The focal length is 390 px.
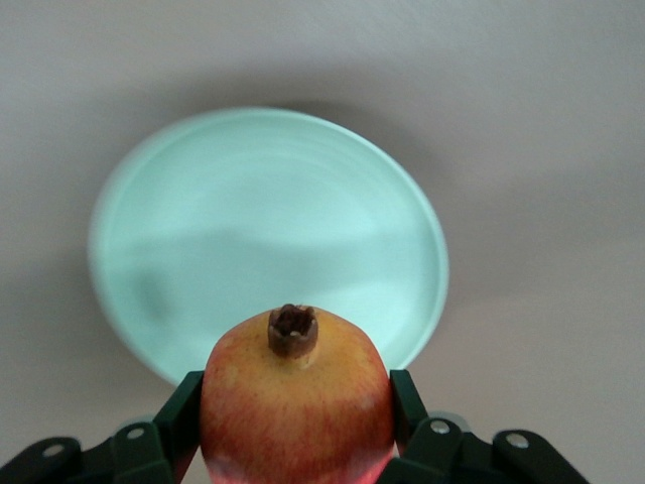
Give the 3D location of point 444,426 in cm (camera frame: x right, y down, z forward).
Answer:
(3.4, 5.2, 11.0)

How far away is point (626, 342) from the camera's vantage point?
0.988 feet

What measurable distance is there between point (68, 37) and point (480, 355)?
0.348m

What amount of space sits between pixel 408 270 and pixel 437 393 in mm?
130

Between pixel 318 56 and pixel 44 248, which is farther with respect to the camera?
pixel 44 248

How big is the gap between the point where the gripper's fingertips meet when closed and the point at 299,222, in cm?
11.9

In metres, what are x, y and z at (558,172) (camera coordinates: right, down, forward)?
(0.148, -0.045, 0.245)

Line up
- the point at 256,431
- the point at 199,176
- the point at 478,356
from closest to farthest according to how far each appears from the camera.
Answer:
1. the point at 256,431
2. the point at 199,176
3. the point at 478,356

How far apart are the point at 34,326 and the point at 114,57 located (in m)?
0.216

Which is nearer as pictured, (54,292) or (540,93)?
(540,93)

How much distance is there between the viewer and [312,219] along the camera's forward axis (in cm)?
25.6

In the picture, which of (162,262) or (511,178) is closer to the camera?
(511,178)

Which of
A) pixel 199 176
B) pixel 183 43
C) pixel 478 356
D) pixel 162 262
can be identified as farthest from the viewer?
pixel 478 356

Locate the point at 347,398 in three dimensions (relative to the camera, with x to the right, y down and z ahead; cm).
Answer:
(0.7, 4.9, 12.2)

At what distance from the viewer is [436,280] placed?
25.7cm

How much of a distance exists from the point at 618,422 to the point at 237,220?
0.368 metres

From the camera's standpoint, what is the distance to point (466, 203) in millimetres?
254

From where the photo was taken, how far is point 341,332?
14.1 cm

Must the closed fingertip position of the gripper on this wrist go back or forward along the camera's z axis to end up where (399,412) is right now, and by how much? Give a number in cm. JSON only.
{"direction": "back", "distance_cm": 3.6}

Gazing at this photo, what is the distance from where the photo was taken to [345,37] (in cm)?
21.4

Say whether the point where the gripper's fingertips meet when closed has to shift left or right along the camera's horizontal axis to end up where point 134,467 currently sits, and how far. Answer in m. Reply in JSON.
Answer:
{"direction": "left", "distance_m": 0.035}

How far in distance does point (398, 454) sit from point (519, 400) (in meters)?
0.248

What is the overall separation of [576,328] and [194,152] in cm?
30.2

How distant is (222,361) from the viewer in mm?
134

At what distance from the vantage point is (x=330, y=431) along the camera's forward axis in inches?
4.51

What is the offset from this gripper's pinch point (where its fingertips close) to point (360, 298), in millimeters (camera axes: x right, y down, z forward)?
(36, -20, 116)

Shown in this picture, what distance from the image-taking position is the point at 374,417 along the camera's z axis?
0.123m
